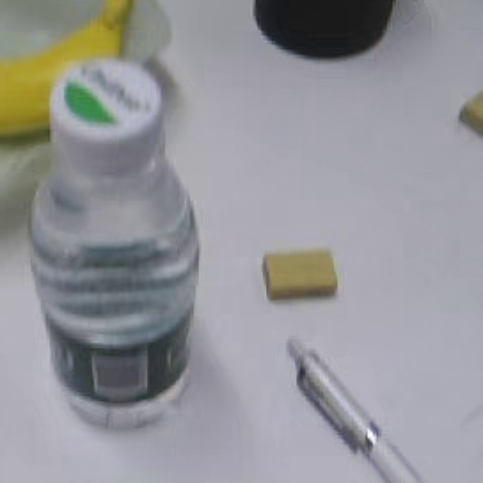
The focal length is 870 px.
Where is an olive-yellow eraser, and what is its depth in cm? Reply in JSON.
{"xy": [295, 274], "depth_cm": 40.6}
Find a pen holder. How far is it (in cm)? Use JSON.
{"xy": [327, 16], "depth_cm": 47.0}
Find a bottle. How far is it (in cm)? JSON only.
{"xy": [114, 240], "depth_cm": 26.8}
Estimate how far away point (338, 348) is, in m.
0.40
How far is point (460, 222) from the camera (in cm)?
43.7
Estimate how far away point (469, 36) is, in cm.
50.5
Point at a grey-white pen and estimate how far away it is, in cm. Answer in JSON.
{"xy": [320, 382], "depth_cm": 38.5}
